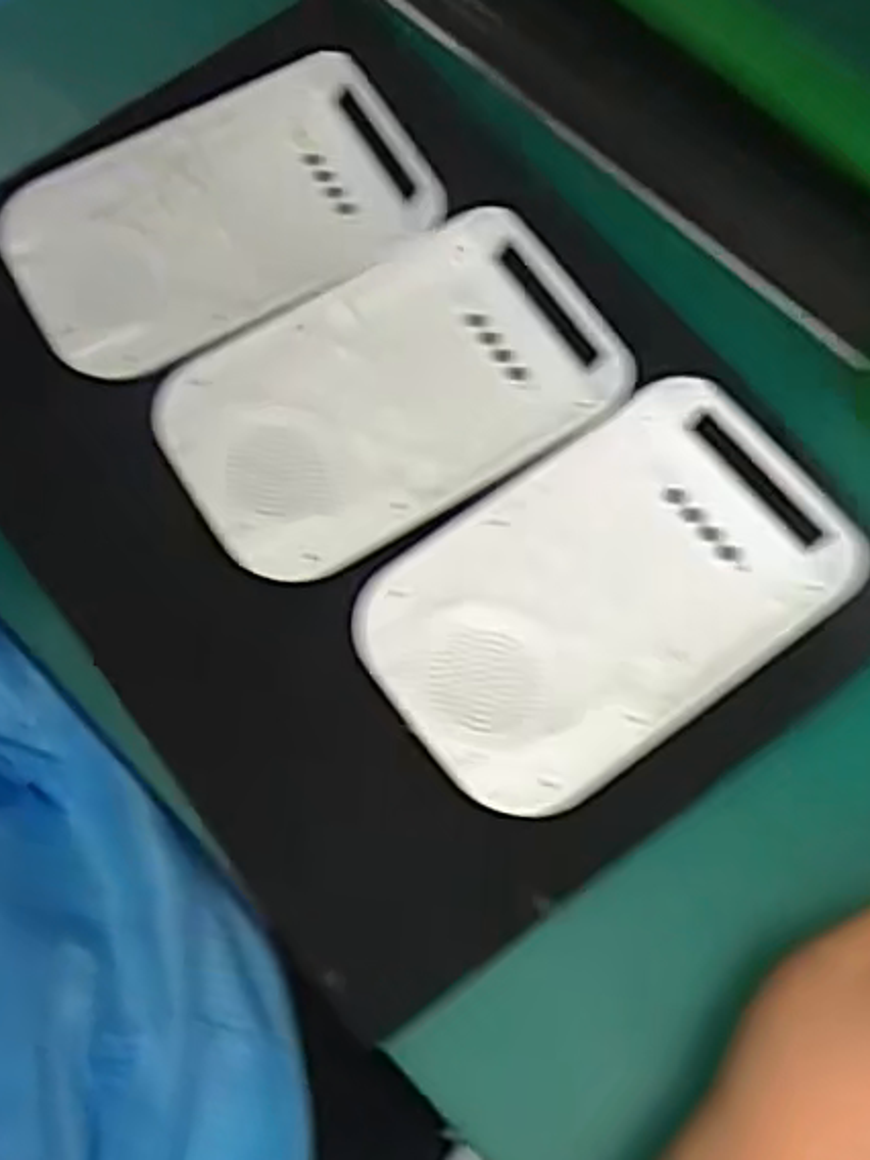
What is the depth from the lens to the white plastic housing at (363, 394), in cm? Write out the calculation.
Edges: (196, 509), (582, 290)
Actual size across the line of sight ≈ 16.1 cm
Apparent size = √((582 − 196)² + (509 − 290)²) = 444 px
Focal length ≈ 1190 px
Distance from the camera = focal length × actual size ÷ apparent size = 1190 × 16.1 ÷ 444 = 43.2 cm
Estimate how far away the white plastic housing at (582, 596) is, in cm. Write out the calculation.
Edges: (417, 738), (793, 457)
Actual size across the line of sight ≈ 16.4 cm
Apparent size = √((793 − 417)² + (738 − 457)²) = 469 px
Distance from the camera = focal length × actual size ÷ apparent size = 1190 × 16.4 ÷ 469 = 41.6 cm
